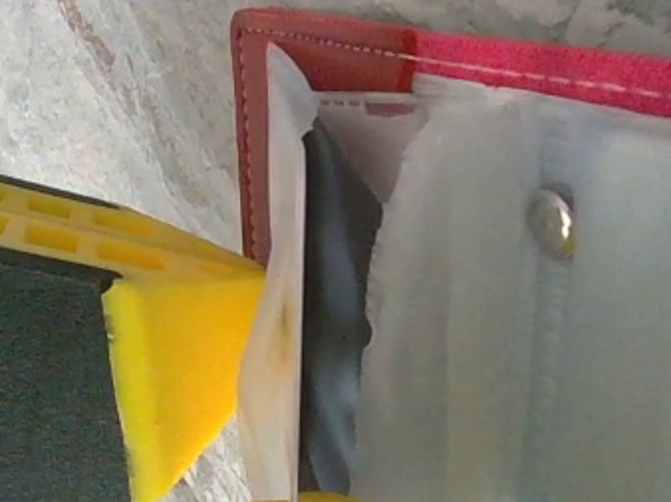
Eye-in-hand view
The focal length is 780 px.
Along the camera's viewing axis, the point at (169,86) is 17 cm out.
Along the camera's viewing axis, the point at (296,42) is 12 cm out.
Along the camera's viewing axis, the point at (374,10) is 11 cm out.
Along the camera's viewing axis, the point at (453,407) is 10 cm out.
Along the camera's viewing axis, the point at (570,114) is 8 cm out.
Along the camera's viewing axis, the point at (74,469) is 11 cm out.
